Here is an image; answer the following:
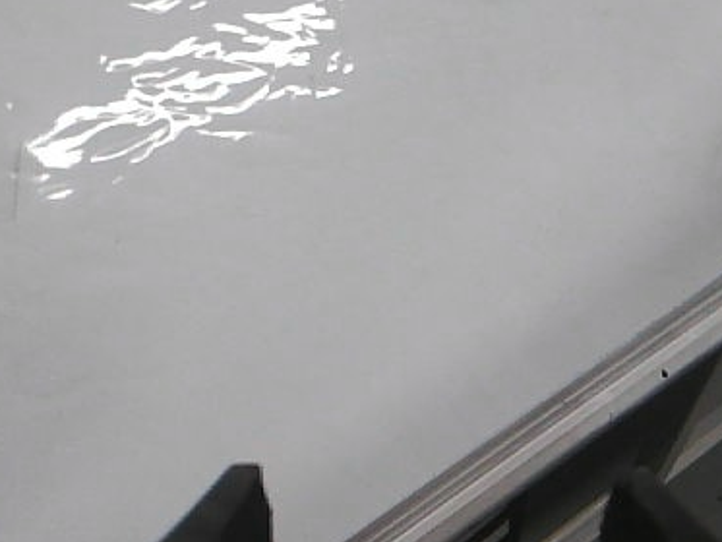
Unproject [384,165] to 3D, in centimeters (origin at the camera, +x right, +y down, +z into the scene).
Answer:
(0.6, -2.8, 25.0)

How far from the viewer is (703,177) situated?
293mm

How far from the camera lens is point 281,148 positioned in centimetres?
23.9

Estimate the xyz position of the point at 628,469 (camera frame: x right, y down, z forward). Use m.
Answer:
(0.178, 0.133, 0.627)

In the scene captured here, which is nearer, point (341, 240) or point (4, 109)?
point (4, 109)

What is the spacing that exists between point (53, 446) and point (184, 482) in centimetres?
3.3

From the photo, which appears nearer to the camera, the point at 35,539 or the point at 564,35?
the point at 35,539

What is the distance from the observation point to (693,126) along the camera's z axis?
0.945ft

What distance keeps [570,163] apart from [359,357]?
0.083 m

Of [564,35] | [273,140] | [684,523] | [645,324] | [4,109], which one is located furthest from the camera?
[645,324]

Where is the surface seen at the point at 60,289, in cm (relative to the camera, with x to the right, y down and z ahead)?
(-6.8, 0.4, 22.4)

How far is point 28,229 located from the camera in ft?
0.720

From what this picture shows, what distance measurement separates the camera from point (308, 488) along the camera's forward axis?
0.258m

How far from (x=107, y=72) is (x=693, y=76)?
0.171 metres

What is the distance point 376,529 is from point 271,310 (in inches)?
2.81

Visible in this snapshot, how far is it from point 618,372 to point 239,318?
0.122 meters

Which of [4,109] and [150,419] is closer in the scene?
[4,109]

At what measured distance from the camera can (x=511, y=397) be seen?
0.279m

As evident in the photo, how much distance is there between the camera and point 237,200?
0.237 meters

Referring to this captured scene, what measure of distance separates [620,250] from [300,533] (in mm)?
124

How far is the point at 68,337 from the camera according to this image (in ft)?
0.744

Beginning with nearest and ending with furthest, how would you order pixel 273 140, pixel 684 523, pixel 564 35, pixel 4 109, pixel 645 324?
pixel 684 523 → pixel 4 109 → pixel 273 140 → pixel 564 35 → pixel 645 324

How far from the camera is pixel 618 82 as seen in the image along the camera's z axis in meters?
0.274
